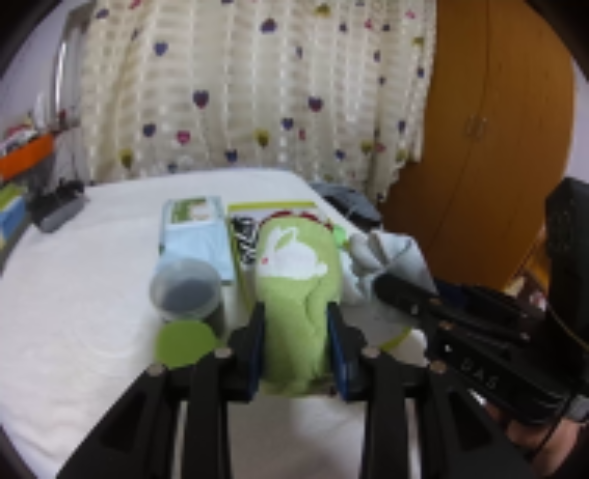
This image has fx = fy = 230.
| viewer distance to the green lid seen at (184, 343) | 14.1 centimeters |
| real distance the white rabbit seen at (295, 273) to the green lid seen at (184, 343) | 9.9 centimeters |
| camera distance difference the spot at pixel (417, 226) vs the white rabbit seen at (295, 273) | 83.1 centimeters |
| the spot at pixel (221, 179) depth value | 51.3 centimeters |
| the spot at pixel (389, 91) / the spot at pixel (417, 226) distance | 62.3 centimeters |
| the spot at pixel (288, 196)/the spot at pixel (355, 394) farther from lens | The spot at pixel (288, 196) |
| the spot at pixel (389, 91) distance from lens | 72.3 centimeters |
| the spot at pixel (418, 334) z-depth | 23.9 centimeters |
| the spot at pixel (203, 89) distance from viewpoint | 54.5 centimeters |
